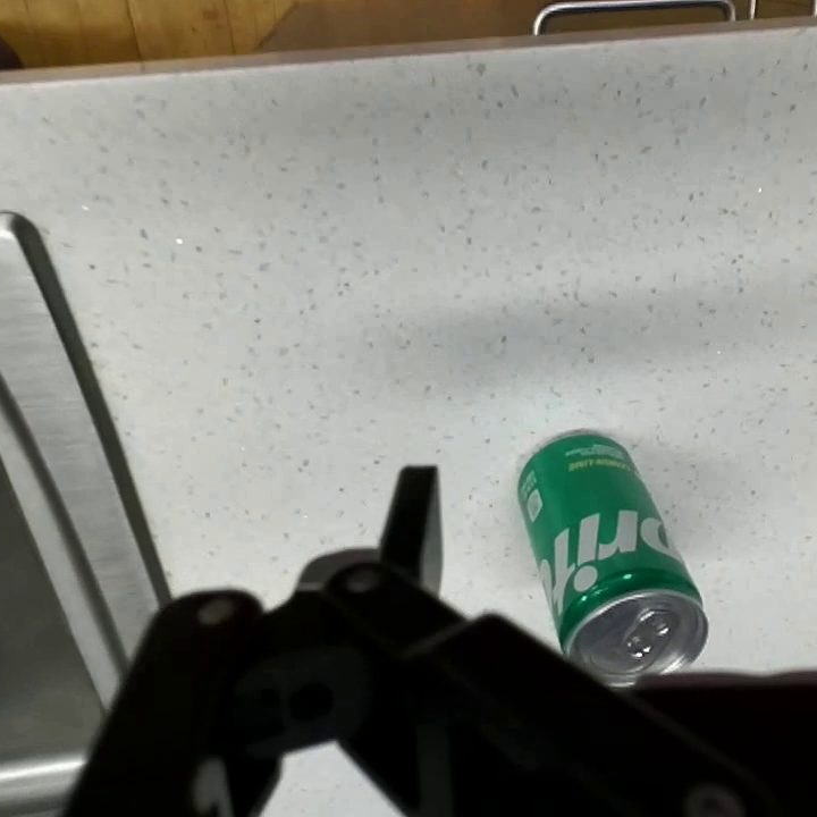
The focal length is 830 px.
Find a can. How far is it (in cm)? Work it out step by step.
Position in the image: (622, 594)
Opposite edges: (539, 577), (668, 535)
Size in the image = √((668 - 539)² + (577 - 535)²) = 136 px
Actual size ≈ 5.3 cm
Distance from the camera = focal length × actual size / size in the image = 830 × 5.3 / 136 = 32.3 cm
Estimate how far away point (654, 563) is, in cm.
30.7
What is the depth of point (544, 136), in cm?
31.5
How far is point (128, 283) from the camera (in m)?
0.318
